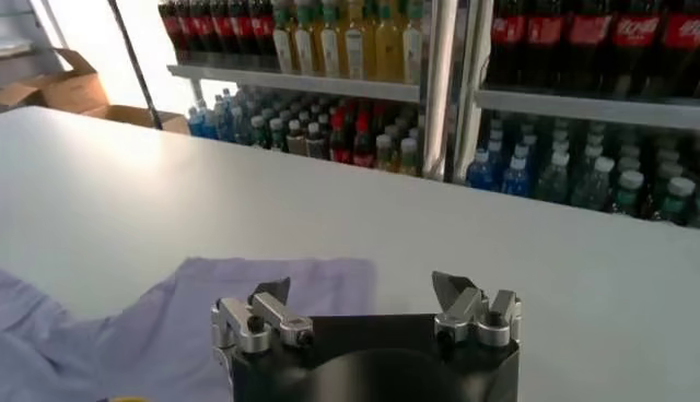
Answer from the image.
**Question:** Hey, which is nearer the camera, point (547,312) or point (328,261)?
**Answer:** Point (547,312)

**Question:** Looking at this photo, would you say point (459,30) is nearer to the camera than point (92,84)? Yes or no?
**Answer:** Yes

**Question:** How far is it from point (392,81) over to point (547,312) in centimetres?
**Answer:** 71.1 centimeters

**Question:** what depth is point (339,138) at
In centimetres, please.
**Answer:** 98.2 centimeters

